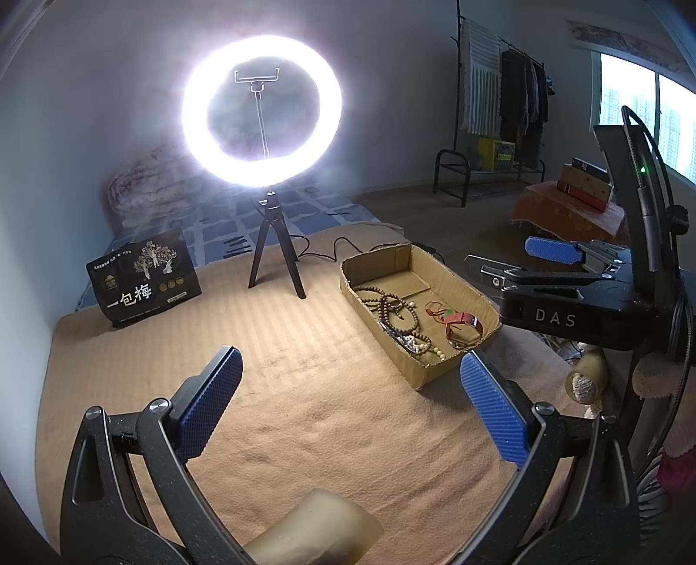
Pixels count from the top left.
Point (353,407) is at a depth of 0.32 m.
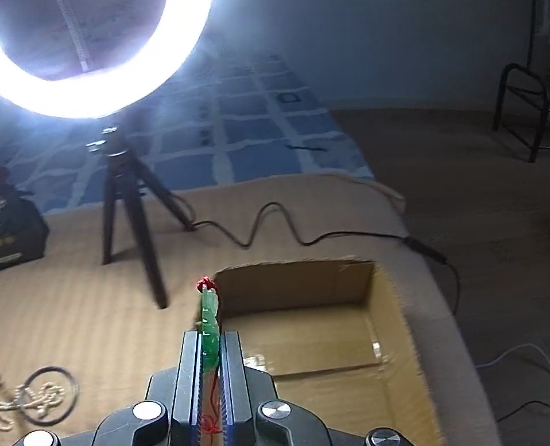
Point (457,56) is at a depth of 1.50 m.
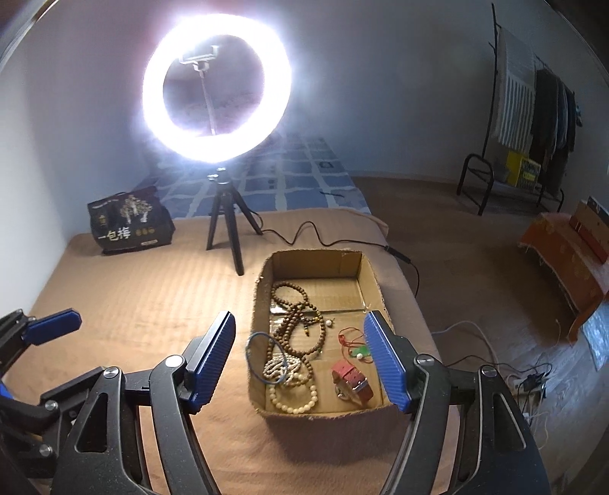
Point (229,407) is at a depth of 0.25 m.
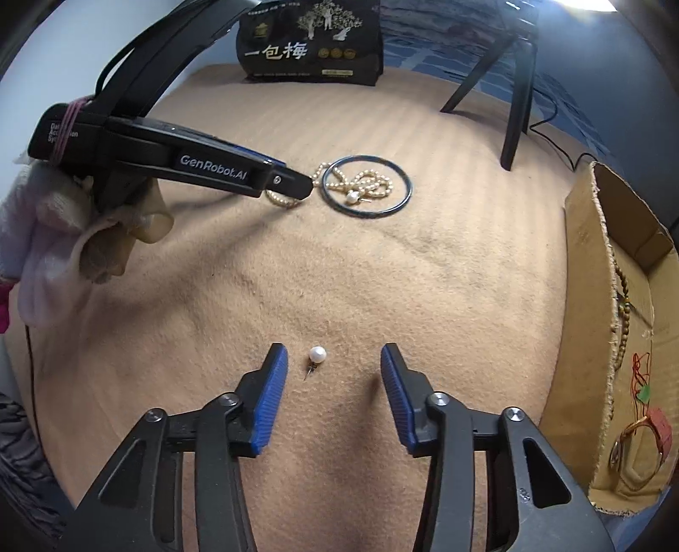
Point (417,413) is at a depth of 0.07 m.
